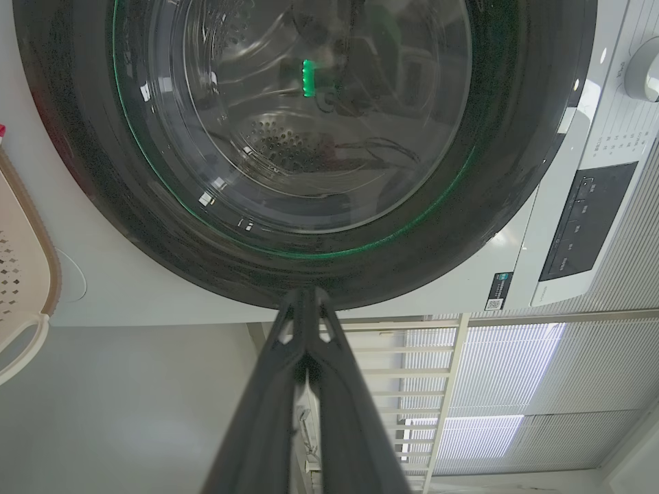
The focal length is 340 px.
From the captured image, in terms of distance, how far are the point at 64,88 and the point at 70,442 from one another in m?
0.612

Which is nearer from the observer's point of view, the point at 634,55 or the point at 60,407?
the point at 634,55

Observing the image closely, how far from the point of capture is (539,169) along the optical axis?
334 mm

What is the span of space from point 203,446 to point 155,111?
3.738 feet

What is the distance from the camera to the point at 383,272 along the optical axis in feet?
1.332

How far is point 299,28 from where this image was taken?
33.9 cm

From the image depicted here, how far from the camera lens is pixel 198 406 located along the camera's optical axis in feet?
3.551

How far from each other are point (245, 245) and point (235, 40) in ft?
0.711

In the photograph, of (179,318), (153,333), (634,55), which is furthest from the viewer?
(153,333)

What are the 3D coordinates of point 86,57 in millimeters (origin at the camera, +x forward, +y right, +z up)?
(284, -213, 167)

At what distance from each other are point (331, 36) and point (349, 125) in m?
0.088

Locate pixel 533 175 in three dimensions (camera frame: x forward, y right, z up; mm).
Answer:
(338, 203, 70)

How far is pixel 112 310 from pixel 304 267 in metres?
0.322

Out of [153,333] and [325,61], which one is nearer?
[325,61]

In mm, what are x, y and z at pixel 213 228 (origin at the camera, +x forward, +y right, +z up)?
(386, -134, 21)

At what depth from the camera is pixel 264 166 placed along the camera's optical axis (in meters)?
0.401

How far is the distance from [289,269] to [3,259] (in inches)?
13.94

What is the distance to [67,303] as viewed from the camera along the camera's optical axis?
1.584ft

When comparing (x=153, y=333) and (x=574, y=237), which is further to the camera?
(x=153, y=333)

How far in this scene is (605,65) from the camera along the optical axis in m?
0.327

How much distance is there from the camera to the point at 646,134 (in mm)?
373

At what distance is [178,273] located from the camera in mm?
404

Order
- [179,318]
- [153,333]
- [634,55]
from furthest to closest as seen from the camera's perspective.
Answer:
[153,333] > [179,318] > [634,55]
